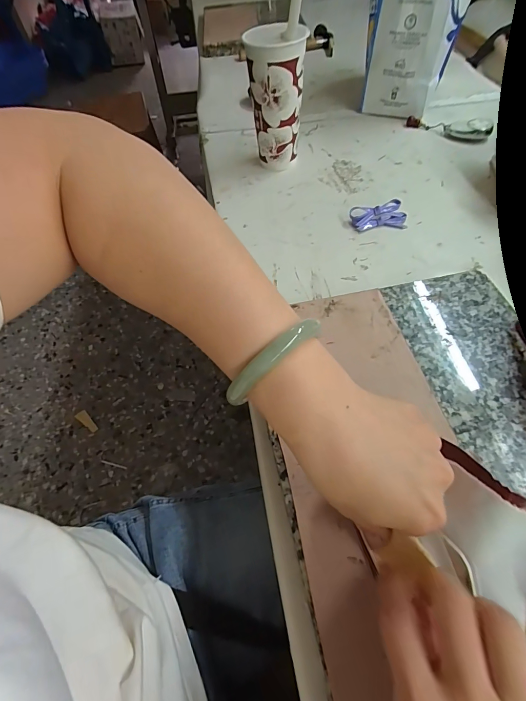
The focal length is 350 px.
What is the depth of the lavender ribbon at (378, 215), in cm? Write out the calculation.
Opposite edges: (349, 219), (407, 214)
Actual size ≈ 8.1 cm
Size in the image = √((407 - 349)² + (219 - 214)²) = 58 px
Depth = focal length · actual size / size in the image = 350 · 8.1 / 58 = 48.9 cm
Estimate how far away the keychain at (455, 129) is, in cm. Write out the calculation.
Opposite edges: (405, 126), (493, 130)
Actual size ≈ 15.3 cm
Size in the image = √((493 - 405)² + (130 - 126)²) = 88 px
Depth = focal length · actual size / size in the image = 350 · 15.3 / 88 = 60.9 cm
